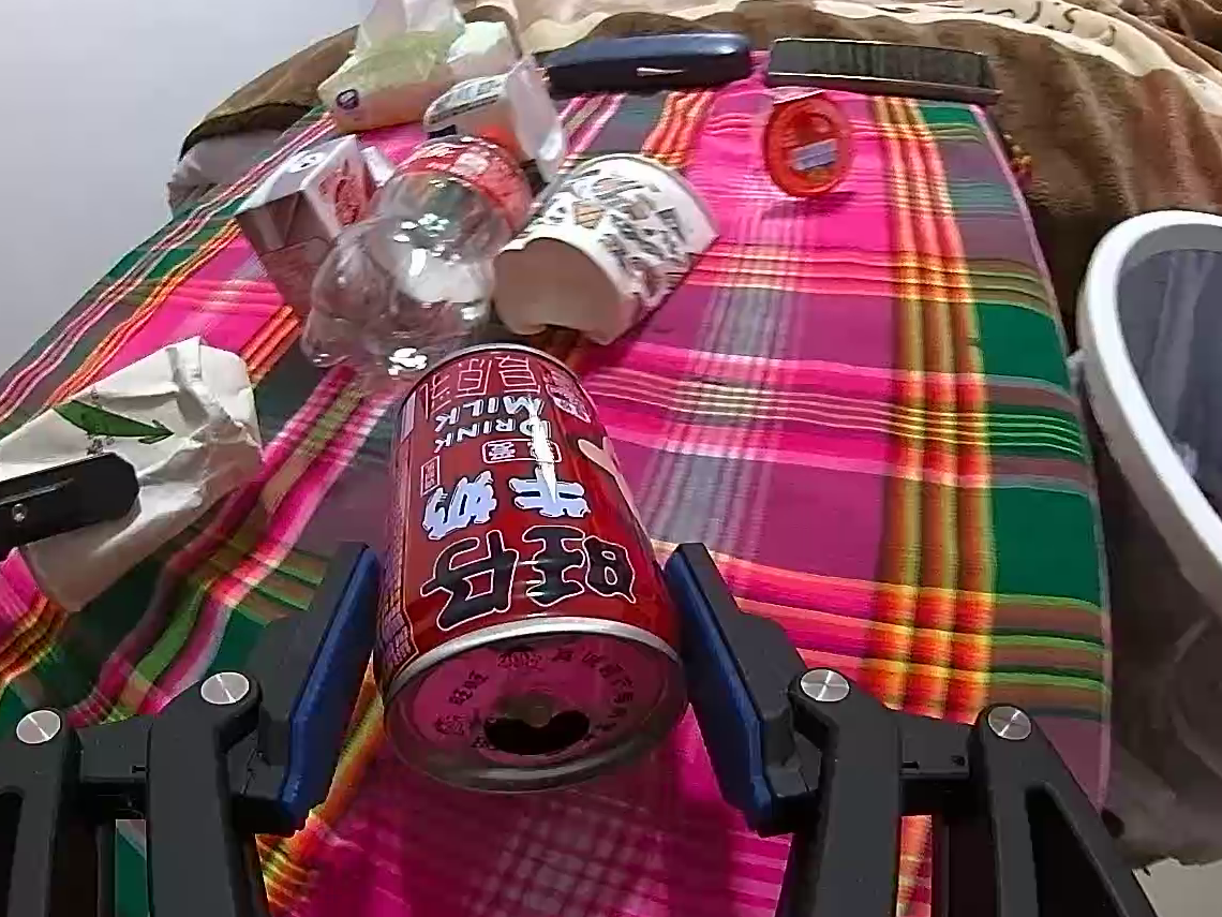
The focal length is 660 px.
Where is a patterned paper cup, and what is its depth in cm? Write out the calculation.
Location: (607, 243)
Endpoints: (535, 204), (658, 306)
Apparent size = sqrt((658 - 535)^2 + (306 - 204)^2) = 160 px
Physical size ≈ 5.5 cm
Distance = focal length * physical size / apparent size = 660 * 5.5 / 160 = 22.7 cm
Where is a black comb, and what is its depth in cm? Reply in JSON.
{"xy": [880, 69], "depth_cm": 33.2}
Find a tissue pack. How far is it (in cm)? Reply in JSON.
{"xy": [403, 61], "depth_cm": 45.0}
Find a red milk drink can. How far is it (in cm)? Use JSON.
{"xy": [521, 544], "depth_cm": 9.4}
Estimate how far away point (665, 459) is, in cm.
17.8
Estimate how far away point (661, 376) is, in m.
0.20
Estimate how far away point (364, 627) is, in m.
0.10
